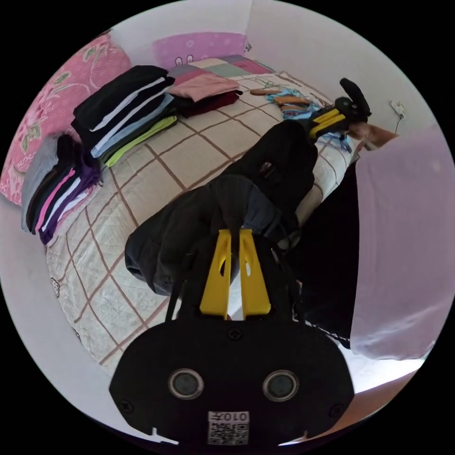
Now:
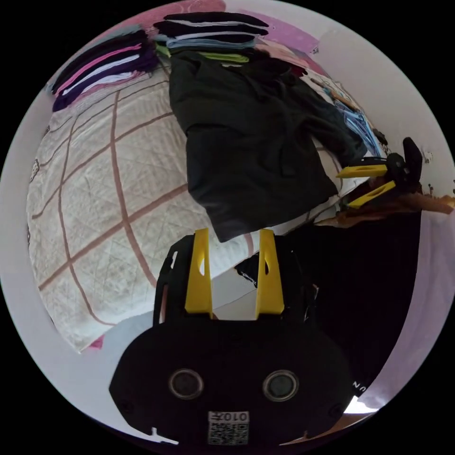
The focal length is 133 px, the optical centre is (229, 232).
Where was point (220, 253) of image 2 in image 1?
hidden
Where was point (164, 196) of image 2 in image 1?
[159, 307]
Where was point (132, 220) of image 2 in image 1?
[148, 323]
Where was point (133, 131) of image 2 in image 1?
[118, 261]
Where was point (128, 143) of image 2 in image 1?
[120, 273]
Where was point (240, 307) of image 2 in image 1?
hidden
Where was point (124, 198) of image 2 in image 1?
[137, 311]
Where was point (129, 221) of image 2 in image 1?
[146, 323]
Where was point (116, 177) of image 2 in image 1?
[126, 298]
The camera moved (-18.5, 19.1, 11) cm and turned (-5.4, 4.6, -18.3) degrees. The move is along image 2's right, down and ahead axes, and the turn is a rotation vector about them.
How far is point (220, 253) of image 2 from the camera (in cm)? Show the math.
In image 1: hidden, so can't triangulate
Depth by eye ≈ 26.0 cm
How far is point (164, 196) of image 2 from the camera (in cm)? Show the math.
In image 1: (159, 307)
Lens distortion: too large to triangulate
Depth by eye ≈ 23.5 cm
